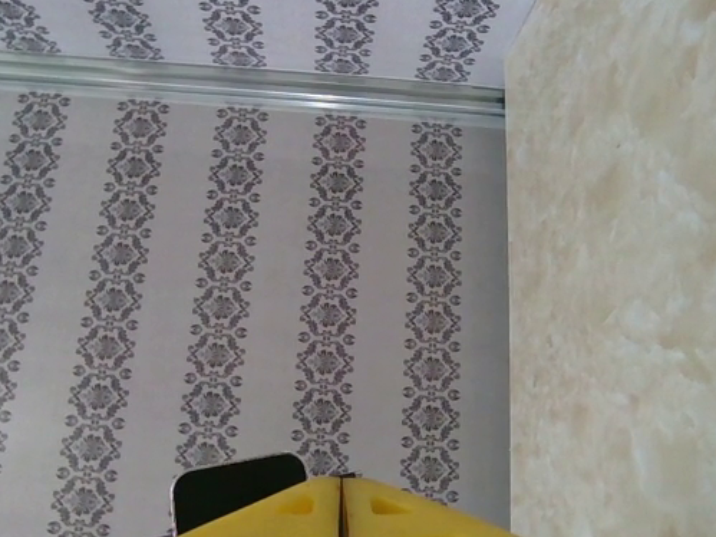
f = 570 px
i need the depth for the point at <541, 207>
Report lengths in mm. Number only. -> 566
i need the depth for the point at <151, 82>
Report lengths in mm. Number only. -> 756
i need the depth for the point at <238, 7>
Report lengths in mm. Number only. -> 656
